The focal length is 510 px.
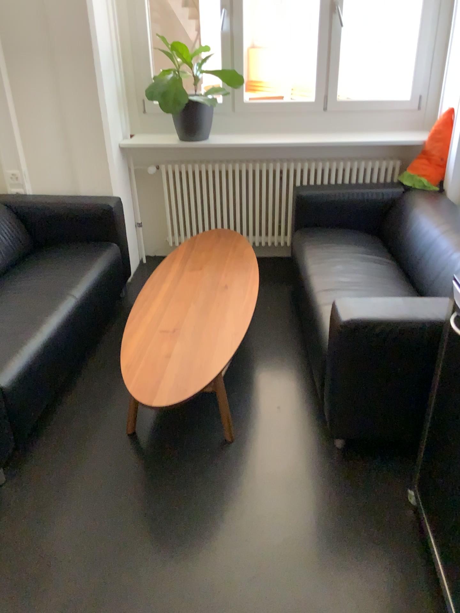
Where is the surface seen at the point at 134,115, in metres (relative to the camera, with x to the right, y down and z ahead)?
(-0.65, -1.27, 3.48)

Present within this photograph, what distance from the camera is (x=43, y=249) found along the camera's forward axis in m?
3.09

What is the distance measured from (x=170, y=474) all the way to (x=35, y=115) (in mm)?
2312

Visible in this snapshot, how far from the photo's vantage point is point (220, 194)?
11.7ft

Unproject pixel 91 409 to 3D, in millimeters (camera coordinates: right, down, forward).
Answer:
(-635, 505, 2336)

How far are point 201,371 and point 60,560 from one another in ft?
2.56

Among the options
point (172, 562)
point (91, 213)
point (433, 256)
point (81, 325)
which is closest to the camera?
point (172, 562)

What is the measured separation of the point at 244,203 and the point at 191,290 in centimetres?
125

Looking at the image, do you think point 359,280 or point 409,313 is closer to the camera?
point 409,313

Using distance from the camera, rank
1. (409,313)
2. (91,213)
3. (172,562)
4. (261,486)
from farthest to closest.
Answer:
(91,213)
(261,486)
(409,313)
(172,562)

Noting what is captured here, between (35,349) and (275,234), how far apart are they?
6.80 ft

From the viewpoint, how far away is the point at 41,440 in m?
2.16

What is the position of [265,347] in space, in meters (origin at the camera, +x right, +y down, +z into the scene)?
(0.20, 0.26, 2.79)

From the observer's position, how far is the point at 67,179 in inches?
128

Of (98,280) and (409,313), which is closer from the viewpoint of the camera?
(409,313)

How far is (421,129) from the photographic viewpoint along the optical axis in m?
3.46

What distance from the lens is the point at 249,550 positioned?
1.68 meters

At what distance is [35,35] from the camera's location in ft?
9.45

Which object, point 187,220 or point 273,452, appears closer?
point 273,452

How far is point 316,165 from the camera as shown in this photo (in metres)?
3.44

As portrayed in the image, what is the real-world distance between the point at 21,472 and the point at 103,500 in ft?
1.28

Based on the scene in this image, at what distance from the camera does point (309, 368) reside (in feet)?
8.43

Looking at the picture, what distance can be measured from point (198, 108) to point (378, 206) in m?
1.31
